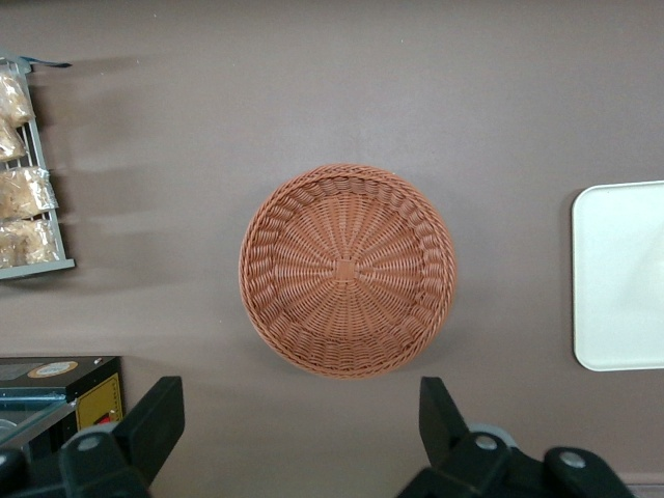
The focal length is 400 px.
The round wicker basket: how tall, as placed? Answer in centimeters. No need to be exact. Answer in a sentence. As it sits, the round wicker basket is 6 centimeters tall.
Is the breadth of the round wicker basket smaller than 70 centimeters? yes
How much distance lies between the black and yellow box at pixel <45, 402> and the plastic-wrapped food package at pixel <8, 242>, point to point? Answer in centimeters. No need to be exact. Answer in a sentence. The distance of the black and yellow box at pixel <45, 402> from the plastic-wrapped food package at pixel <8, 242> is about 23 centimeters.
